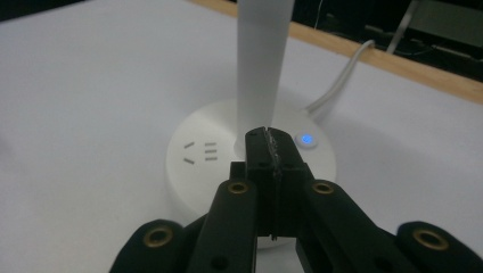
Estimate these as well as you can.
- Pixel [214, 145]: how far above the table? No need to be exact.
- 3 cm
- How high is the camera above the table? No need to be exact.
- 16 cm
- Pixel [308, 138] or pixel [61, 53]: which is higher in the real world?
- Pixel [308, 138]
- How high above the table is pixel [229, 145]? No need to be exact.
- 3 cm
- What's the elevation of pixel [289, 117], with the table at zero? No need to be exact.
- 3 cm
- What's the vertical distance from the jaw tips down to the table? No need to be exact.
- 7 cm
